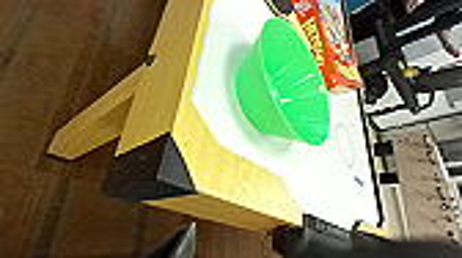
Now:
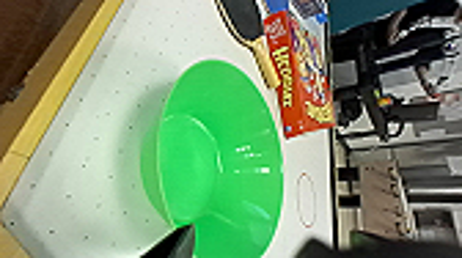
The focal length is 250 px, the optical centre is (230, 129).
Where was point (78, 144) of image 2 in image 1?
[206, 74]
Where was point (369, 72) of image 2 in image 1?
[391, 45]
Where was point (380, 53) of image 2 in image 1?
[399, 26]
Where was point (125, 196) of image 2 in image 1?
[232, 108]
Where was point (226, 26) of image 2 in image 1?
[267, 4]
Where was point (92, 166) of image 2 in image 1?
[214, 88]
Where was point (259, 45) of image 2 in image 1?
[292, 18]
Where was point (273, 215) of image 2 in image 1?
[325, 126]
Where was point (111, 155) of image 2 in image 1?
[221, 83]
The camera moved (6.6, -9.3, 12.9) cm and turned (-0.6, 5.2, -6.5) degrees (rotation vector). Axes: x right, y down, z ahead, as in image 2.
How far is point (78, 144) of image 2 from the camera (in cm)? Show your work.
Same point in image 1: (206, 74)
Lens distortion: small
Corrected for the turn = (206, 74) rotated by (0.6, -5.2, 6.5) degrees = (189, 67)
Parallax in x = 189 - 78 = 111 px
Pixels from centre = 189 - 230 = -41 px
Depth = (focal length * move right - pixels from centre * move ahead) / parallax = (250 * 6.6 - (-41) * 12.9) / 111 = (1650 - (-528.9)) / 111 = 2178.9 / 111 = 19.6 cm
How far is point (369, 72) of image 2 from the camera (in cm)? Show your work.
Same point in image 1: (391, 45)
Lens distortion: small
Corrected for the turn = (391, 45) rotated by (0.6, -5.2, 6.5) degrees = (369, 63)
Parallax in y = 63 - 72 = -9 px, too small to triangulate
Depth by eye ~ 154.2 cm
